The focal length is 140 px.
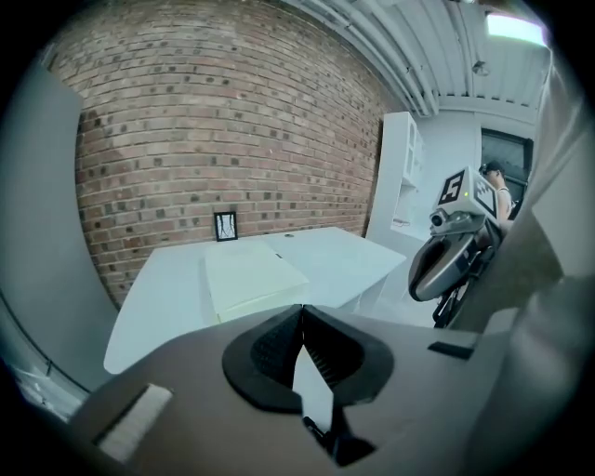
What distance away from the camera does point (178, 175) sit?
489mm

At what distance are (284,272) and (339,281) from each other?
21.4cm

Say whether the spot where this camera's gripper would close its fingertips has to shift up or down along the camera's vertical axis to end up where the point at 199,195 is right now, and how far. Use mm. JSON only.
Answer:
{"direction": "up", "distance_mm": 247}

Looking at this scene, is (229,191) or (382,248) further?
(382,248)

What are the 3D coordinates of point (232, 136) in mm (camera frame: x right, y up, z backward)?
(-329, 489, -564)

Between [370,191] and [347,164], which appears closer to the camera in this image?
[347,164]

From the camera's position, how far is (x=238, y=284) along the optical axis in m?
0.314

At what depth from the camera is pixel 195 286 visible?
0.364 metres

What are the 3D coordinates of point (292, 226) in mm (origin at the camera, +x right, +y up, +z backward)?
(-53, 66, -951)

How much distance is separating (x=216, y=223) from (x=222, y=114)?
0.541 metres

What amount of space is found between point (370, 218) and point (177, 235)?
159.7 centimetres

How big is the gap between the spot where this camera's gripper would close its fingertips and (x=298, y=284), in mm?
254

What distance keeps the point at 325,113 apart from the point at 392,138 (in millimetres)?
760

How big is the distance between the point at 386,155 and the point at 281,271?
146.1cm

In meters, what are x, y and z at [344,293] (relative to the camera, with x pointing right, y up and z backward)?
(0.141, -0.183, -0.420)

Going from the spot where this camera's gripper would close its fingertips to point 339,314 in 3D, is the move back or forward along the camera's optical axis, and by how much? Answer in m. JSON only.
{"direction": "back", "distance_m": 0.019}

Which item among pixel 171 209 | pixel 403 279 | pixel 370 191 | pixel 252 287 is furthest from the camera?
pixel 370 191

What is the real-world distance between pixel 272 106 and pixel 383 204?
4.082 feet

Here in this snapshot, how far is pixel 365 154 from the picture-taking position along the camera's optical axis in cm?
115.3

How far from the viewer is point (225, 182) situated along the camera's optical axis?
629 mm

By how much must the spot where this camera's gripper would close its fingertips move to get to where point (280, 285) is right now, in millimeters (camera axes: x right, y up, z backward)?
(-57, -70, -225)

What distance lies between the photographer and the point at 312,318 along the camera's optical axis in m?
0.095

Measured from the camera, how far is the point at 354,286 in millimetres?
452

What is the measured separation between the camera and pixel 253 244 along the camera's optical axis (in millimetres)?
550

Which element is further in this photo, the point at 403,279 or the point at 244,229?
the point at 403,279

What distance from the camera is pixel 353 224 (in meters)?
1.373

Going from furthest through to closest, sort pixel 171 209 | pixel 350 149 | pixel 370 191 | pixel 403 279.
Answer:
pixel 370 191 → pixel 403 279 → pixel 350 149 → pixel 171 209
